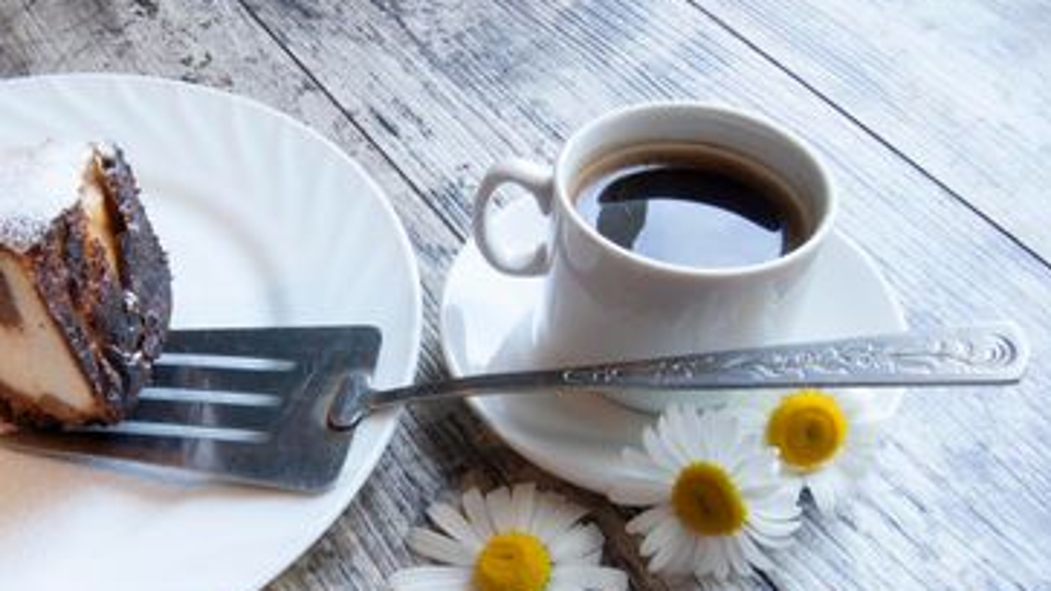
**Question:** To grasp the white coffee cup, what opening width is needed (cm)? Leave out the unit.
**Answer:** 6.5

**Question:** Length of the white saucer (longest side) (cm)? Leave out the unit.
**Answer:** 11.0

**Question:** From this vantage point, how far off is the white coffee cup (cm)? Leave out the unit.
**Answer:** 36.1

